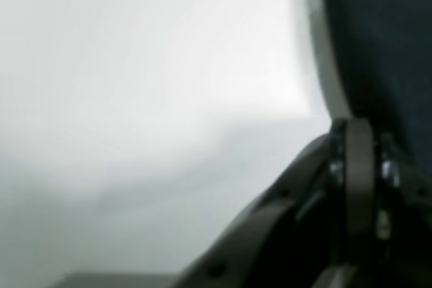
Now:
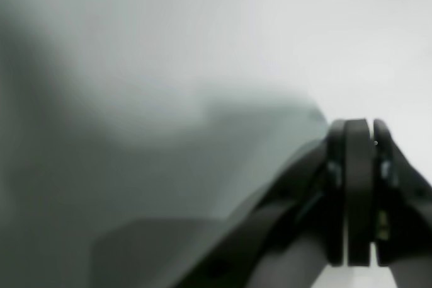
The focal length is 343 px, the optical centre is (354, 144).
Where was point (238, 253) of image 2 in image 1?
on the gripper
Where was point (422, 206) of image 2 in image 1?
on the gripper
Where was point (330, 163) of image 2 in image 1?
on the gripper
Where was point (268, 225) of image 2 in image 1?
on the gripper
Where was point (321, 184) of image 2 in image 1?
on the gripper
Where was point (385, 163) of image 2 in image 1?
on the gripper
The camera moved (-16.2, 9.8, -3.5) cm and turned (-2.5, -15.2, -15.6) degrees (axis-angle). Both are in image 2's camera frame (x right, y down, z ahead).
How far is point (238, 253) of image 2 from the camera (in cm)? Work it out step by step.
Same point in image 1: it moves with the camera, so can't triangulate
Depth ≈ 6.5 cm
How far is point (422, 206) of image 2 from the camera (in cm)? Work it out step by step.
Same point in image 1: it moves with the camera, so can't triangulate
Depth ≈ 7.8 cm
